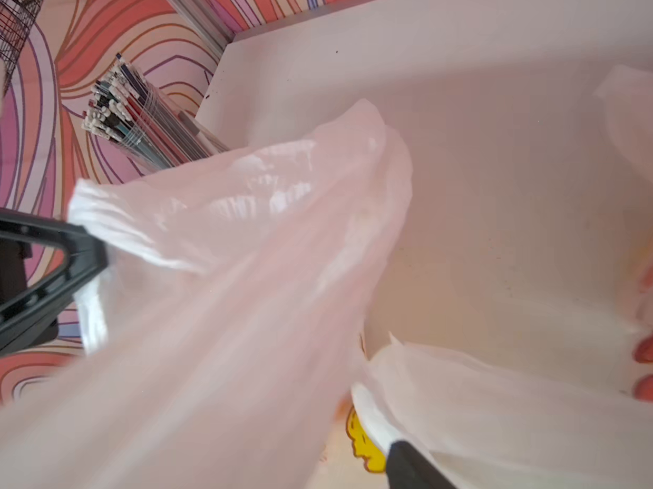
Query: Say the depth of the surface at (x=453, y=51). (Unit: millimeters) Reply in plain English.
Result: Seen from the camera, the surface at (x=453, y=51) lies at a depth of 378 millimeters.
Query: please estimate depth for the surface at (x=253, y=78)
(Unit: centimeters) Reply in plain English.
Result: In camera coordinates, the surface at (x=253, y=78) has a depth of 54.4 centimeters.
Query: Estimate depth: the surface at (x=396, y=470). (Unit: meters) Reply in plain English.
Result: In this image, the depth of the surface at (x=396, y=470) is roughly 0.098 meters.
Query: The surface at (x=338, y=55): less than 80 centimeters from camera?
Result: Yes
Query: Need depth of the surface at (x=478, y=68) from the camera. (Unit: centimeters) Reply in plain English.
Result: From the viewpoint of this photo, the surface at (x=478, y=68) is 35.8 centimeters away.
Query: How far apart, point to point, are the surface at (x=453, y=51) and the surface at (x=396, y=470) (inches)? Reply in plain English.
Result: The distance of the surface at (x=453, y=51) from the surface at (x=396, y=470) is about 14.6 inches.
